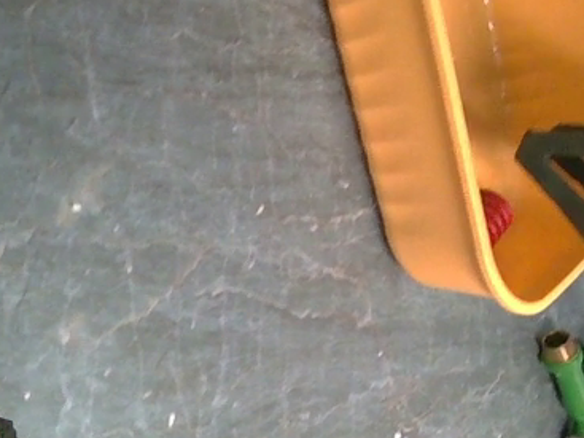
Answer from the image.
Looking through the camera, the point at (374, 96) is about 11 in away.
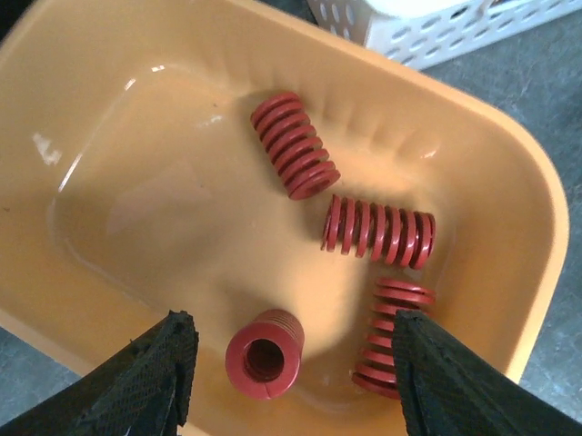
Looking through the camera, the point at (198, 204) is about 8 in away.
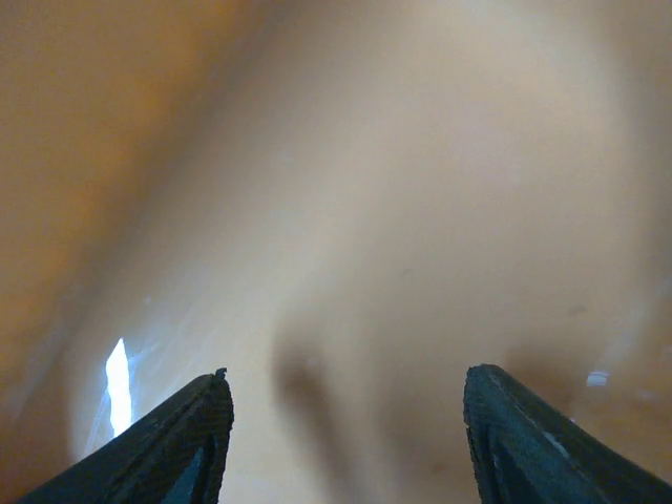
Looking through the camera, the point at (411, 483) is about 5 in away.
